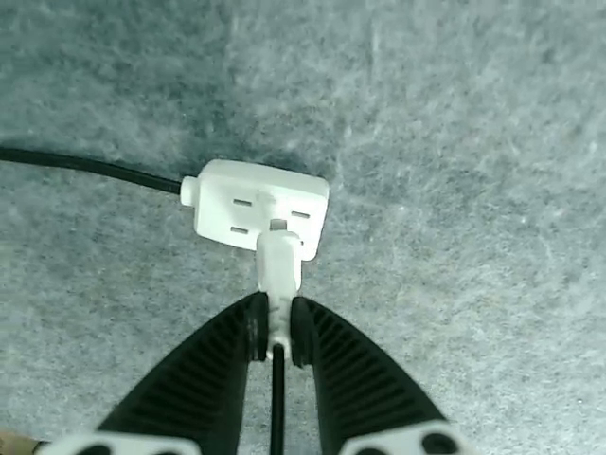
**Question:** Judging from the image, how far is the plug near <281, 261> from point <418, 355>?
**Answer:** about 11.5 centimeters

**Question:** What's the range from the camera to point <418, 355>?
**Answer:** about 21.5 centimeters

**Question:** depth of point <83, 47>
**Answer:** about 15.0 centimeters

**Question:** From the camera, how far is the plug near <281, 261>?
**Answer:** about 13.4 centimeters

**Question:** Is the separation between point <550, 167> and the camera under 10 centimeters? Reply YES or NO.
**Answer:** NO

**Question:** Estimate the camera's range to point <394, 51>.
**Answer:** about 15.2 centimeters

